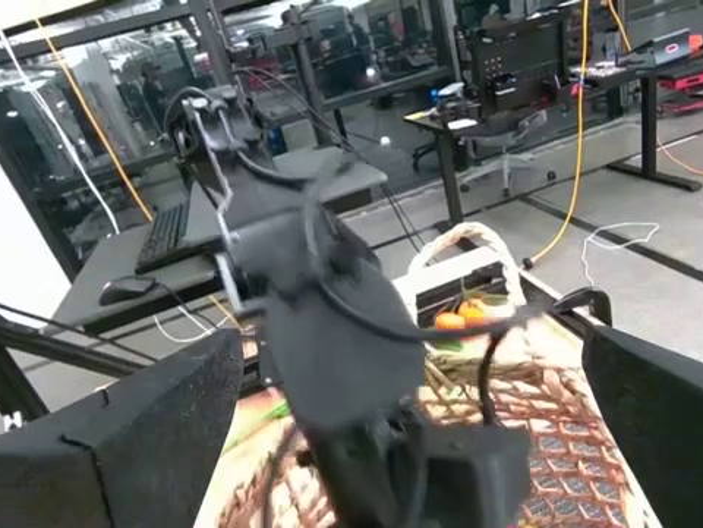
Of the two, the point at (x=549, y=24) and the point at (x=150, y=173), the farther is the point at (x=150, y=173).
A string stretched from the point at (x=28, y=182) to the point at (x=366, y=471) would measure 12.7 feet.
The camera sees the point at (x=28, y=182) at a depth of 10.9 feet.
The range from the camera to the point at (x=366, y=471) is 0.7 feet.
